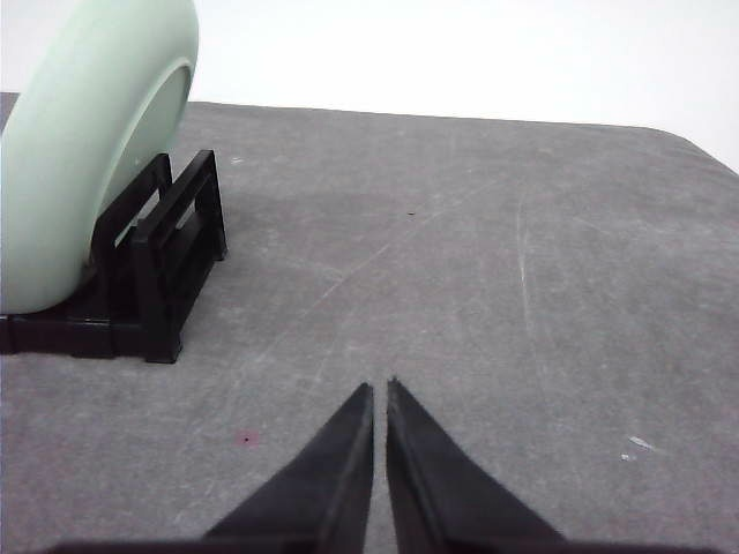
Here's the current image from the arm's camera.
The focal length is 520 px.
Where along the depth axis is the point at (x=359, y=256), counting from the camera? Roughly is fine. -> 39 centimetres
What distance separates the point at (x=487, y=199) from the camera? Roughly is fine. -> 49 centimetres
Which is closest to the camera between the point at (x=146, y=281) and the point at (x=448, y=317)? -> The point at (x=146, y=281)
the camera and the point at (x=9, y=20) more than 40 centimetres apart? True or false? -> True
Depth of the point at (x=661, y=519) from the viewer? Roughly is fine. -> 23 centimetres
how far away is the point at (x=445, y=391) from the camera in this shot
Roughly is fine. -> 28 centimetres
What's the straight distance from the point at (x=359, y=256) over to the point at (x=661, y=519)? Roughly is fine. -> 25 centimetres
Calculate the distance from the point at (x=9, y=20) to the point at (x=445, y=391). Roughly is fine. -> 70 centimetres
